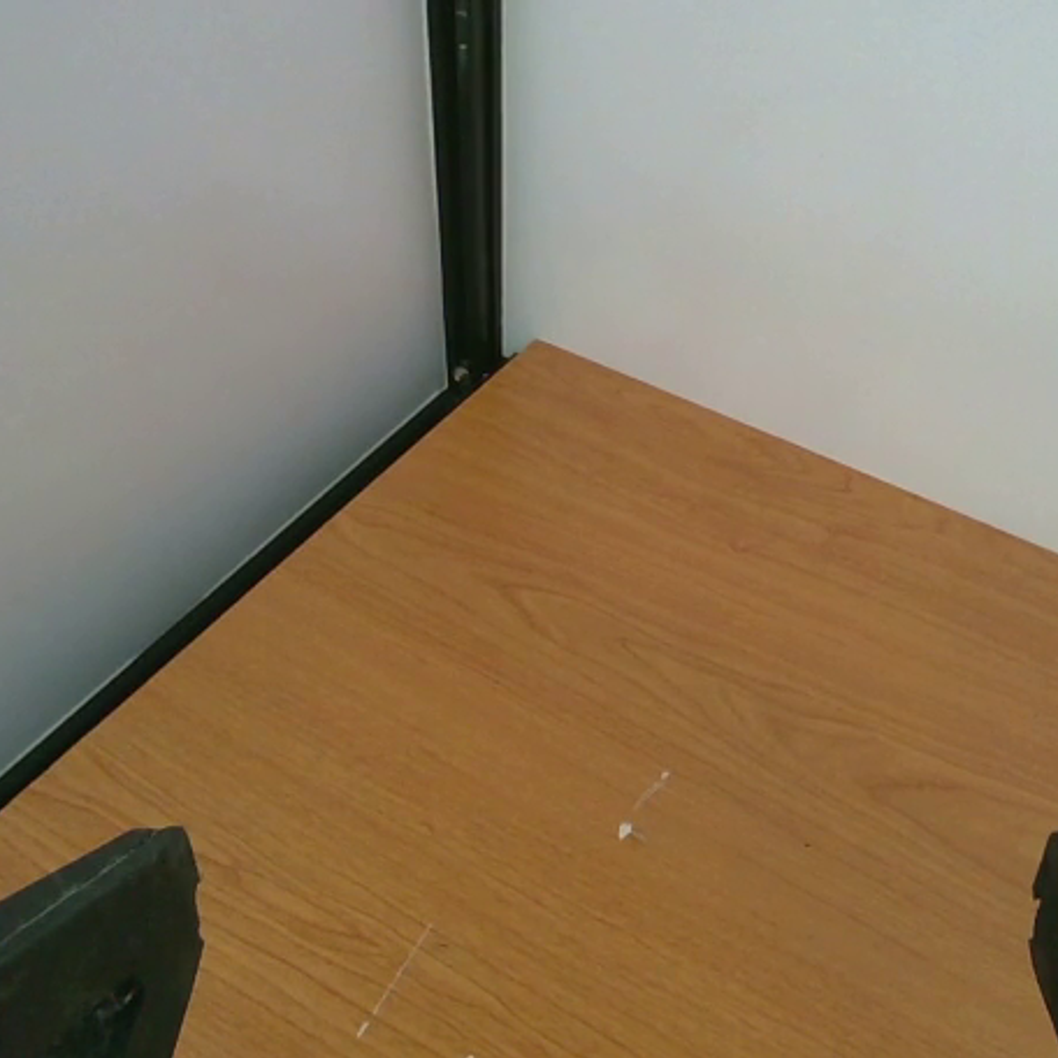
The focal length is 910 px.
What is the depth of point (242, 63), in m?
0.399
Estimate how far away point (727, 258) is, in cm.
51.9
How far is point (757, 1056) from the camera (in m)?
0.331
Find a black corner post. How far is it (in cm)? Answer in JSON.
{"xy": [458, 52], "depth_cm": 49.4}
